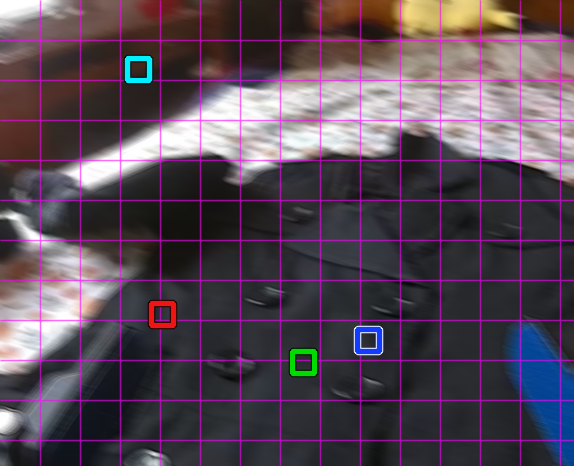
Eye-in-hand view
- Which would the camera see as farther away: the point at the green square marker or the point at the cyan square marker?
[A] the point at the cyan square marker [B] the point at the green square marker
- A
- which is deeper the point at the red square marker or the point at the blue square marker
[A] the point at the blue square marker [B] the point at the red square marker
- B
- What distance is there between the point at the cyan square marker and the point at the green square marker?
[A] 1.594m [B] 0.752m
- A
